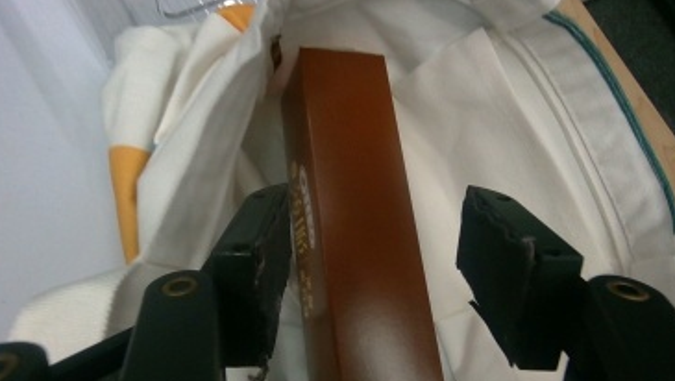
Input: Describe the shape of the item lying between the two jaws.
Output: It is a long, narrow rectangular box.
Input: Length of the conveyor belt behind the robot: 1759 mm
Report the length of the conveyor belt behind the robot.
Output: The conveyor belt behind the robot is 1759 mm long.
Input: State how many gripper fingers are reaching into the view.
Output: There are two gripper fingers.
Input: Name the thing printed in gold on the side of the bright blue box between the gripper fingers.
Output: The box is brown, not blue; it has gold lettering.
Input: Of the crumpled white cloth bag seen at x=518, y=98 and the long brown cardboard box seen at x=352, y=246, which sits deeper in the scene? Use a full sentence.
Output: Ranking the crumpled white cloth bag seen at x=518, y=98 and the long brown cardboard box seen at x=352, y=246 by depth, the farther comes out as the crumpled white cloth bag.
